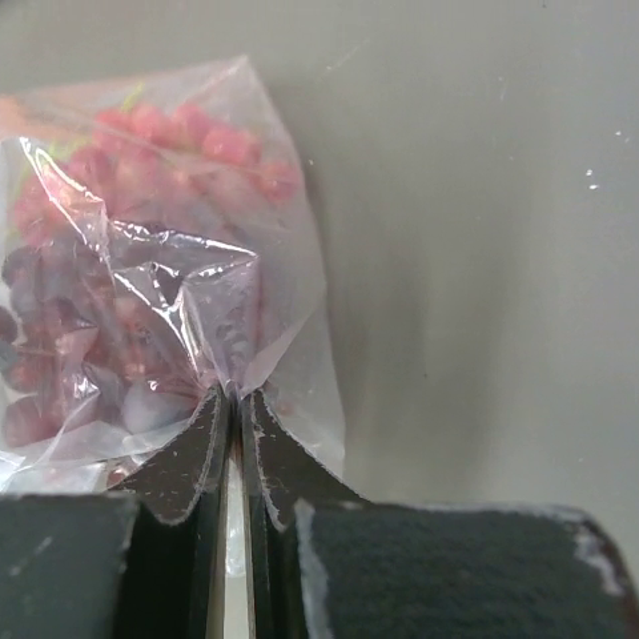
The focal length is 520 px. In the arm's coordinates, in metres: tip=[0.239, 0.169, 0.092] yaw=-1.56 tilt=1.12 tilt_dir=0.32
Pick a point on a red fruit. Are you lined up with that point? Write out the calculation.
Red fruit: pixel (226, 145)
Where the gripper would land if lowered vertically: (346, 399)
Offset right in the picture ≈ -0.051 m
Offset up in the picture ≈ 0.120 m
Picture right, in the arm's axes = (cos(yaw), sin(yaw)) = (cos(-1.56), sin(-1.56)) = (0.011, -1.000)
Picture up, in the arm's axes = (-sin(yaw), cos(yaw)) = (1.000, 0.011)
Move = offset right * picture right + offset up * picture up = -0.051 * (0.011, -1.000) + 0.120 * (1.000, 0.011) = (0.119, 0.052) m
Target = tip + move = (0.239, 0.169) + (0.119, 0.052) = (0.358, 0.221) m
Length of the move = sqrt(0.119^2 + 0.052^2) = 0.130 m
Lined up (within 0.02 m)? 0.130 >= 0.02, so no
